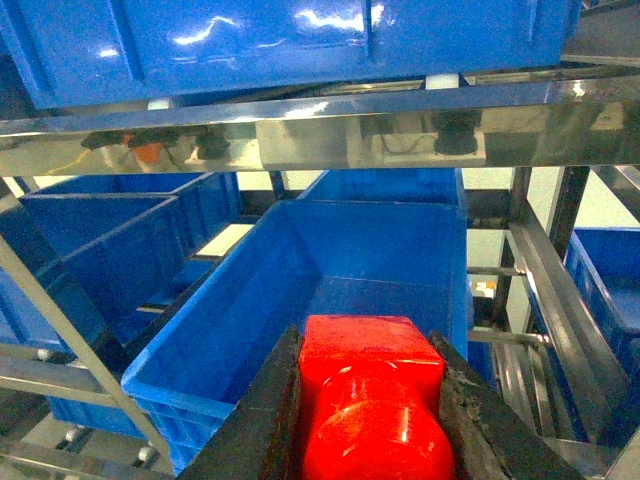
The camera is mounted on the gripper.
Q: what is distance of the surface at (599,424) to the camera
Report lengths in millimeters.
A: 500 millimeters
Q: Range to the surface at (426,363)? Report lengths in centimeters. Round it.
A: 8 centimeters
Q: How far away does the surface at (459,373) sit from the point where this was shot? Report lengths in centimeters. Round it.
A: 8 centimeters
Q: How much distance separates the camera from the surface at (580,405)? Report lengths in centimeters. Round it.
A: 53 centimeters
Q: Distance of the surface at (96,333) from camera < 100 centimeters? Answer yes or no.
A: Yes
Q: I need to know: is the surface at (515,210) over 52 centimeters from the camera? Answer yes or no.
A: Yes
